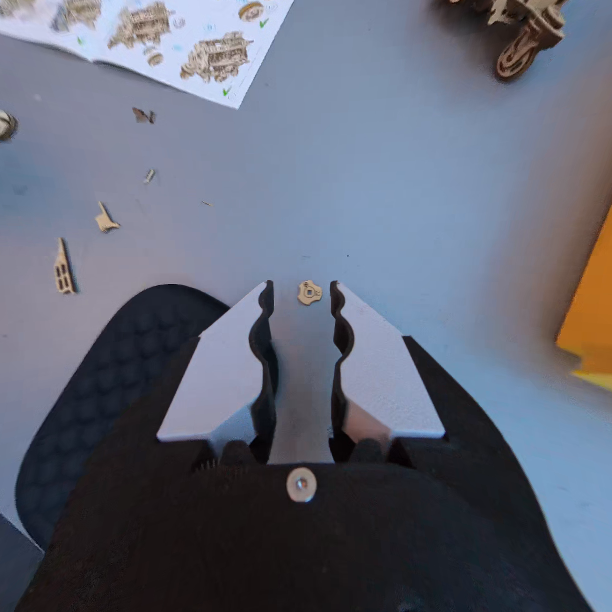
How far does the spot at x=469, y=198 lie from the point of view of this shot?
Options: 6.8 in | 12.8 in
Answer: 6.8 in
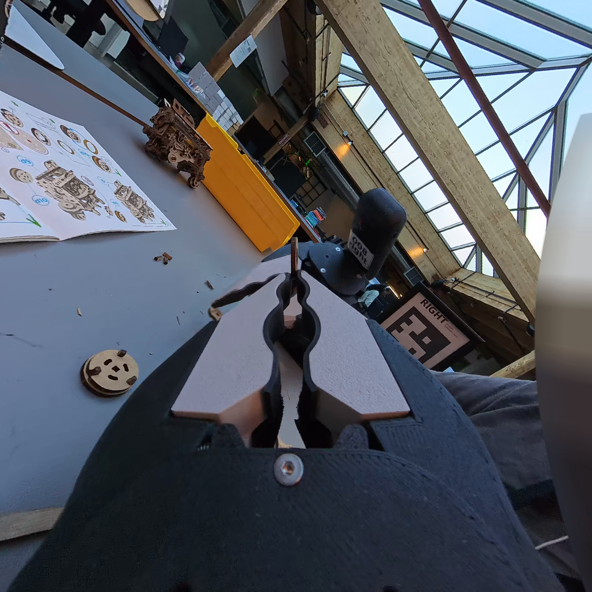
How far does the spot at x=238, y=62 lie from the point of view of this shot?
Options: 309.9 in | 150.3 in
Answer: 150.3 in
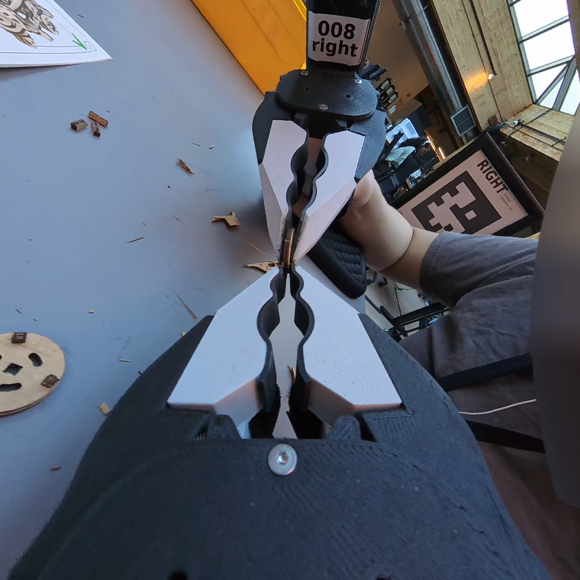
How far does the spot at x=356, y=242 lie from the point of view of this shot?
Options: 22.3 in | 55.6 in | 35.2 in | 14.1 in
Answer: 14.1 in
